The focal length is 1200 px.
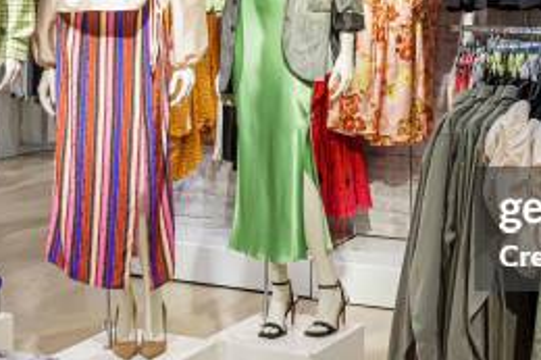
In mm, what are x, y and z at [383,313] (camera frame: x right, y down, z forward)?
(529, 618, 5599)

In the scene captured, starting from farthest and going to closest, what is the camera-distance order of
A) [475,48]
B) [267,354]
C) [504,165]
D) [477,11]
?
[477,11], [267,354], [475,48], [504,165]

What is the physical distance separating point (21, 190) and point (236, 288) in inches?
121

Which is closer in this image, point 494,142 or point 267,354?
point 494,142

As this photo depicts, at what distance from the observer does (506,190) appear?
265cm

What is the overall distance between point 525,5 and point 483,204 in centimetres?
270

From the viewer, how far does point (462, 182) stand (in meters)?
2.72

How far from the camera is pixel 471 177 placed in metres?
2.71

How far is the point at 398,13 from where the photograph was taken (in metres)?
5.27

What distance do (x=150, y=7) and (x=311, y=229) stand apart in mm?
934

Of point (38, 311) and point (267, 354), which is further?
point (38, 311)

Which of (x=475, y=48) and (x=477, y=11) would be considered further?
(x=477, y=11)

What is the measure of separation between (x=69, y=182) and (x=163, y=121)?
0.32 metres

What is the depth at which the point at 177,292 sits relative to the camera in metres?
5.93

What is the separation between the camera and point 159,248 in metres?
3.64

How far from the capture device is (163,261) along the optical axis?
12.0ft

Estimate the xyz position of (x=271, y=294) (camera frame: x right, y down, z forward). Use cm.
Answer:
(1, 37, 398)

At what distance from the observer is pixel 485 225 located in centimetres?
271

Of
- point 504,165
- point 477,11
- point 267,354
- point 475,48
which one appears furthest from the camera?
point 477,11

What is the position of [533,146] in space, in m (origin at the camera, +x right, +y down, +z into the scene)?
(0.59, -0.07, 2.63)

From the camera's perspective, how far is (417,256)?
2754 millimetres

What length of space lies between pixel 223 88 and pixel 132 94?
1.46 feet

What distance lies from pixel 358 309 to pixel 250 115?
6.68ft
